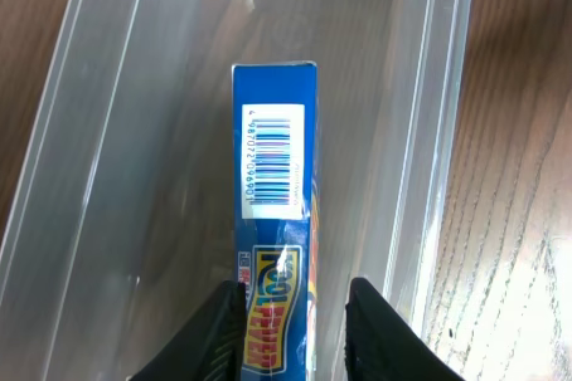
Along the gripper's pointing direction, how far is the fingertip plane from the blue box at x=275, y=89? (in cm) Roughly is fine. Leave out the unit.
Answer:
5
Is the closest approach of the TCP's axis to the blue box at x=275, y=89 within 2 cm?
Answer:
No
